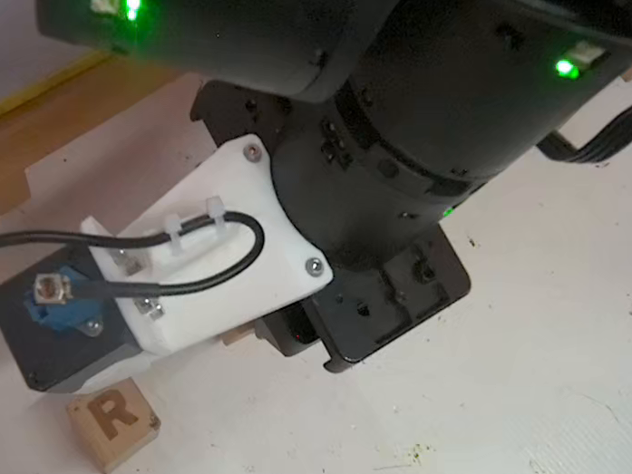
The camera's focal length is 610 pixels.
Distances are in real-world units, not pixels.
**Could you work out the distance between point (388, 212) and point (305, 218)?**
They're about 2.9 cm apart.

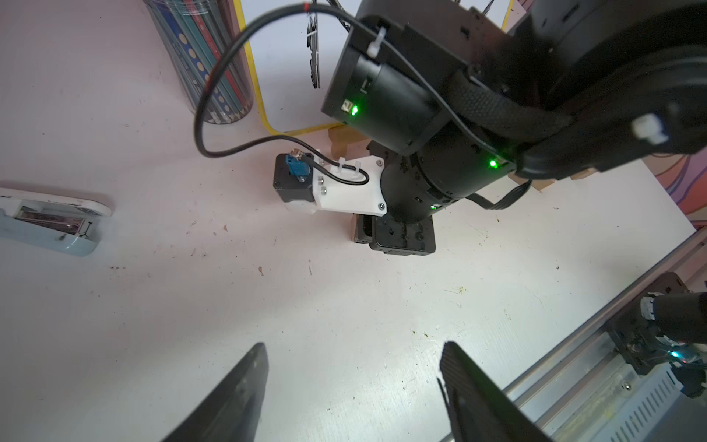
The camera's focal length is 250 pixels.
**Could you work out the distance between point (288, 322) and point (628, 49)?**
They're about 29.9 cm apart.

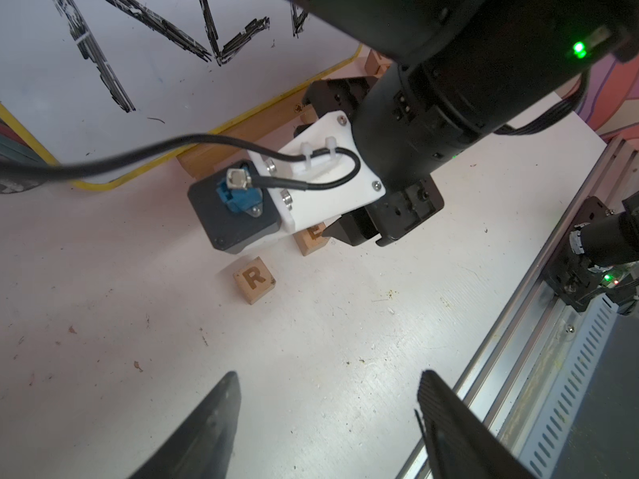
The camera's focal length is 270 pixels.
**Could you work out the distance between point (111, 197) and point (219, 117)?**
They're about 13.5 cm apart.

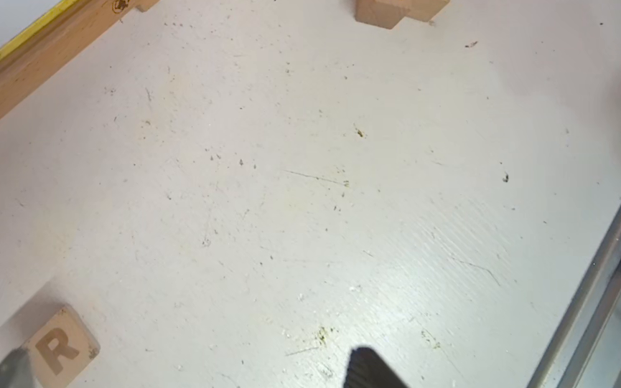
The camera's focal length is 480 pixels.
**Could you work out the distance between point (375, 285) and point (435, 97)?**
They're about 14.1 cm apart.

